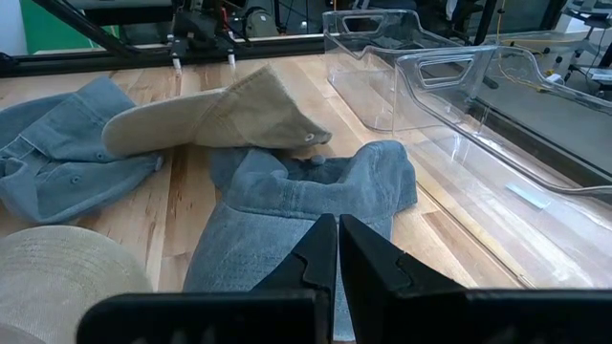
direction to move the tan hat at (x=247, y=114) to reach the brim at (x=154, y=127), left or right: left
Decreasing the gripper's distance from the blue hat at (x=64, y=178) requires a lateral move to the left.
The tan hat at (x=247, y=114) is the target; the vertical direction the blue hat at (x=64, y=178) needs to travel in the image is up.
